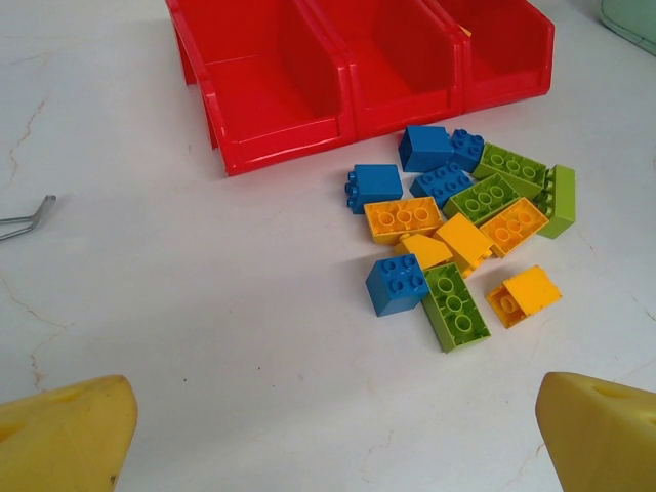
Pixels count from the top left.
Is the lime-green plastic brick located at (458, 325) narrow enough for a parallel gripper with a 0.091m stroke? yes
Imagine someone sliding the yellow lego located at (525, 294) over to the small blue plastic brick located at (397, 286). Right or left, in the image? left
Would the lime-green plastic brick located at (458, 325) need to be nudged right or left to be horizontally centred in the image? left
